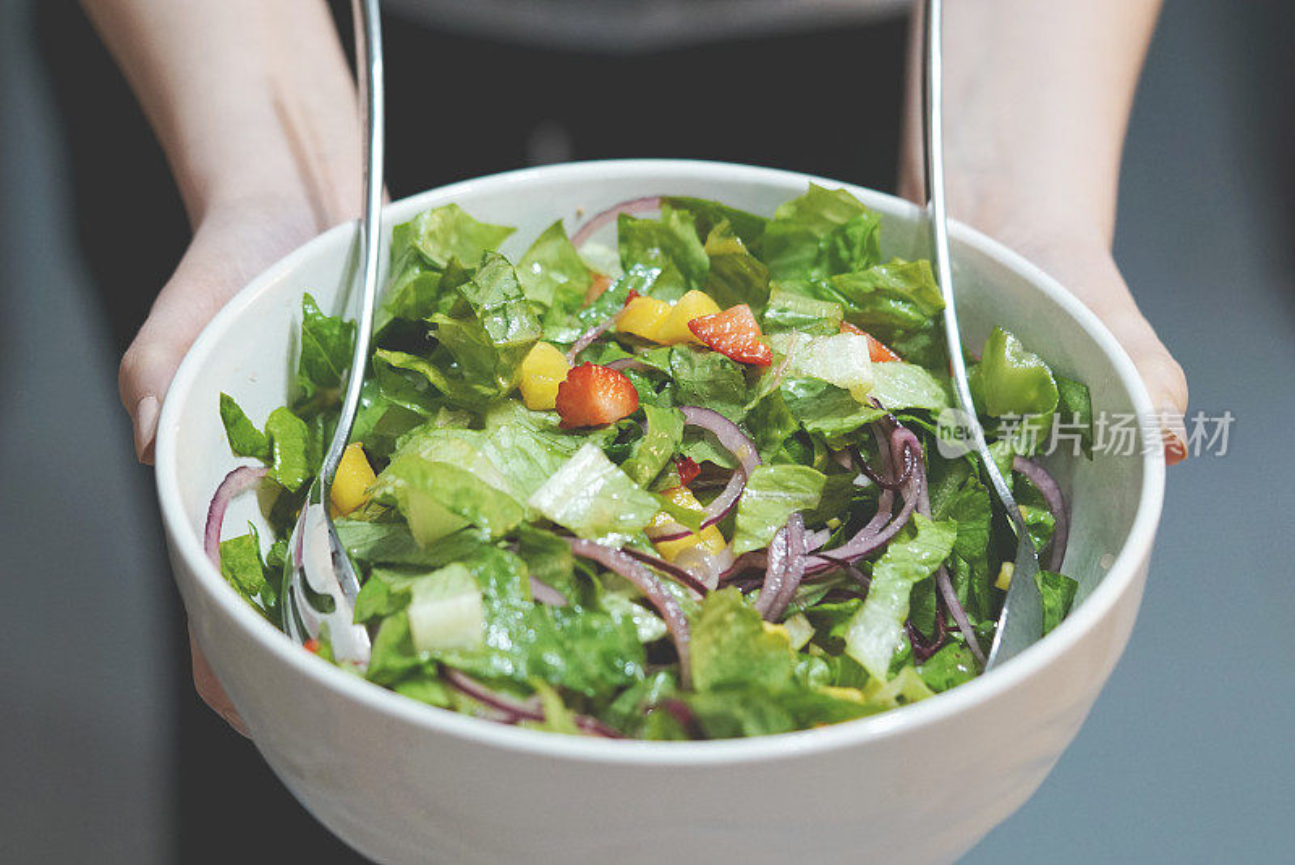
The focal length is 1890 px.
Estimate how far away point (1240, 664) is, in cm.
71.9
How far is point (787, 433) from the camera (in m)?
0.547
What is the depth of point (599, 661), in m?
0.470
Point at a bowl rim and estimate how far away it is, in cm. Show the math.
Pixel: (658, 750)
Opposite edges: (164, 491), (1151, 532)
Apparent size = sqrt((1151 - 164)**2 + (532 - 491)**2) = 988 px
Physical size ~ 23.6 cm
Depth = focal length * physical size / apparent size = 1890 * 23.6 / 988 = 45.1 cm
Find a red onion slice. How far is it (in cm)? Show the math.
Pixel: (518, 707)
Opposite edges: (445, 679), (624, 737)
Apparent size = sqrt((624 - 445)**2 + (737 - 679)**2) = 188 px
Physical size ~ 4.6 cm
Depth = focal length * physical size / apparent size = 1890 * 4.6 / 188 = 46.2 cm
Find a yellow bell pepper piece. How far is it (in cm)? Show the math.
Pixel: (687, 541)
Opposite edges: (662, 493), (714, 553)
Apparent size = sqrt((714 - 662)**2 + (553 - 493)**2) = 79 px
Physical size ~ 2.2 cm
Depth = focal length * physical size / apparent size = 1890 * 2.2 / 79 = 52.6 cm
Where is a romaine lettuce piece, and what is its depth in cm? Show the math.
Pixel: (895, 592)
Opposite edges: (860, 663), (931, 522)
Apparent size = sqrt((931 - 860)**2 + (663 - 522)**2) = 158 px
Physical size ~ 4.3 cm
Depth = focal length * physical size / apparent size = 1890 * 4.3 / 158 = 51.4 cm
